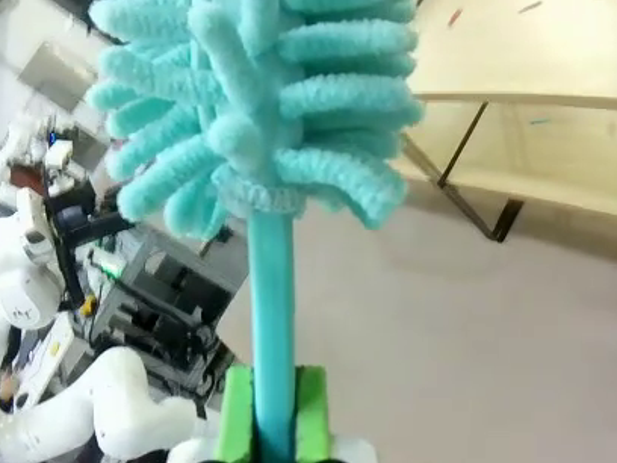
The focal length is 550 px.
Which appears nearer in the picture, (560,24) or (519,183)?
(560,24)

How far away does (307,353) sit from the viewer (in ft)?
3.270

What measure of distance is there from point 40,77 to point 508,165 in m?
6.293

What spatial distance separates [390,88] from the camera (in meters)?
0.103

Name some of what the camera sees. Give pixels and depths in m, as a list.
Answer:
- shelves (570, 15): 0.436 m
- teal fluffy duster (254, 47): 0.097 m

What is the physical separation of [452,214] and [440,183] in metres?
0.192

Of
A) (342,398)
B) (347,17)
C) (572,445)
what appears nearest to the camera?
(347,17)

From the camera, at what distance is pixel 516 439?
619 mm

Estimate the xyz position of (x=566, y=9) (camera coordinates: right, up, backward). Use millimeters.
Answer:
(243, 207, -444)

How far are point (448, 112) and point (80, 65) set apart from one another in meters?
6.112

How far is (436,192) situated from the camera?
97.0cm

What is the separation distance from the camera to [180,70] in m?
0.105

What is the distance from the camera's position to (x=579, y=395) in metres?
0.588

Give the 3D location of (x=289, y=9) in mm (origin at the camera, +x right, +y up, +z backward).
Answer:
(-3, 43, -99)

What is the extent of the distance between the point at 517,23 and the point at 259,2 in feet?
1.571

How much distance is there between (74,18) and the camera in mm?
5694

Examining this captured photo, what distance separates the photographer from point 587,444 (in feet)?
1.797

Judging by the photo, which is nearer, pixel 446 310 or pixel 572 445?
pixel 572 445
